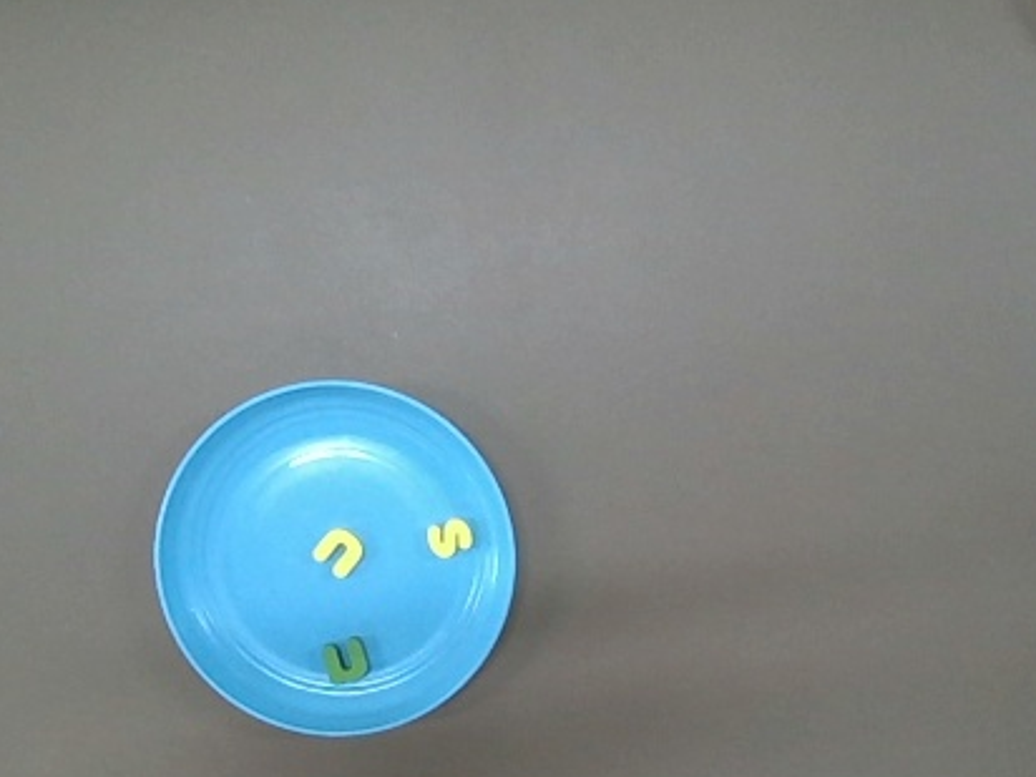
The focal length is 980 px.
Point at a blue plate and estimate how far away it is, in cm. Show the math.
Location: (325, 637)
Edges: (154, 559), (514, 559)
Span in pixels = 514 - 154 = 360 px
Physical span ≈ 19.7 cm
Distance from the camera = focal length * physical span / span in pixels = 980 * 19.7 / 360 = 53.6 cm
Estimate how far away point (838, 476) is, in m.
0.557
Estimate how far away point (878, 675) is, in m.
0.569
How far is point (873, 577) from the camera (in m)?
0.563
